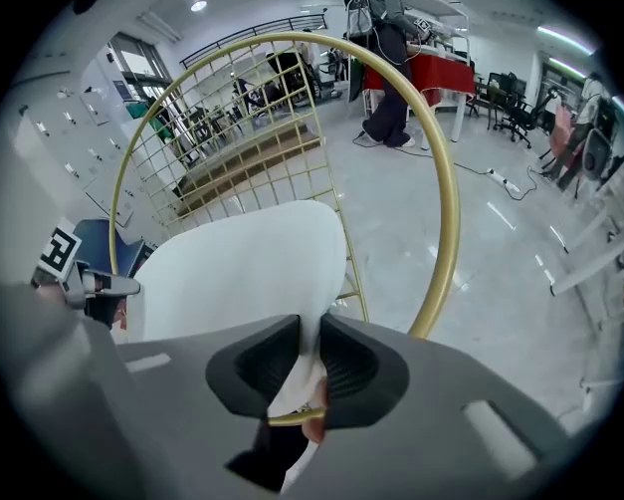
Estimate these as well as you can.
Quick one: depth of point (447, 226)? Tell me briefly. 79 millimetres, roughly.
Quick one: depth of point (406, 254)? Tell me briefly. 614 millimetres, roughly.
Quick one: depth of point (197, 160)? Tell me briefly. 1842 millimetres, roughly.
